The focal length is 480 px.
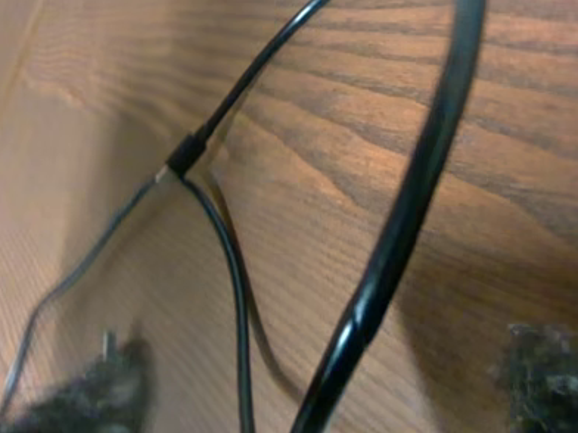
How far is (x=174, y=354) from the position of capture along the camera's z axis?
0.206 meters

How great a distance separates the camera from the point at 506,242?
0.385 feet

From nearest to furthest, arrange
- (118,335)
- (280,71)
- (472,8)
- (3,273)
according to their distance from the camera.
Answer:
(472,8) → (280,71) → (118,335) → (3,273)

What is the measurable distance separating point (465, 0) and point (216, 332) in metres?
0.148

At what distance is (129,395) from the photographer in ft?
0.293

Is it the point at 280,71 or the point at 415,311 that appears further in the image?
the point at 280,71

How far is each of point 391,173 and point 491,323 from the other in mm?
56

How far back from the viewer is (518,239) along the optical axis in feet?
0.378

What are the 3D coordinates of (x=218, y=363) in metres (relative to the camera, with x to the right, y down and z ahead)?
(-0.026, 0.056, 0.184)

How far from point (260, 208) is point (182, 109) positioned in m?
0.106

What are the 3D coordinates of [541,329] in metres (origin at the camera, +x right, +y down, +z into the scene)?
(0.058, 0.026, 0.106)

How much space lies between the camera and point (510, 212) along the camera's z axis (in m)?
0.118

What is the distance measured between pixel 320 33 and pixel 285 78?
24 millimetres

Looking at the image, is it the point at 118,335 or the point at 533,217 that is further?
the point at 118,335

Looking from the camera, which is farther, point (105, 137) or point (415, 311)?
point (105, 137)

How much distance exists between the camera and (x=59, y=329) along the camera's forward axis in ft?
0.986

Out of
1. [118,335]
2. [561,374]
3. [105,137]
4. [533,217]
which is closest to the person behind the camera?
[561,374]

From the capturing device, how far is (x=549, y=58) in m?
0.122

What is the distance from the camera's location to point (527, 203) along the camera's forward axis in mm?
116

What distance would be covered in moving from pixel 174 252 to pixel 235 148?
0.058 m

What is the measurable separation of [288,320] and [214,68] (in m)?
0.152

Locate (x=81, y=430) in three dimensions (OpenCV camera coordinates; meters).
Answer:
(-0.031, 0.032, 0.073)

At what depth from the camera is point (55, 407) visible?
2.77 inches
